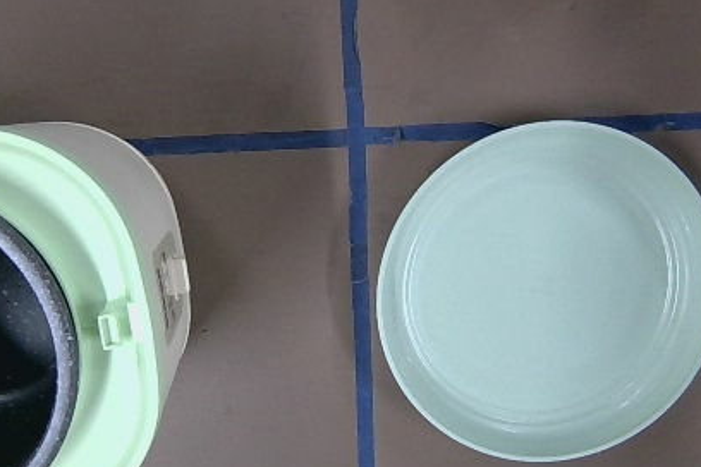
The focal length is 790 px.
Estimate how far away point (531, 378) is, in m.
0.476
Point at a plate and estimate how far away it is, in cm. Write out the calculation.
Pixel: (548, 304)
Edge pixels: (549, 122), (549, 459)
Apparent size = 459 - 122 = 337 px
Real size ≈ 20.0 cm
Depth = focal length × real size / apparent size = 790 × 20.0 / 337 = 46.9 cm
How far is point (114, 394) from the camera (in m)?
0.287
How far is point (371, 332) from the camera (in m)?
0.476
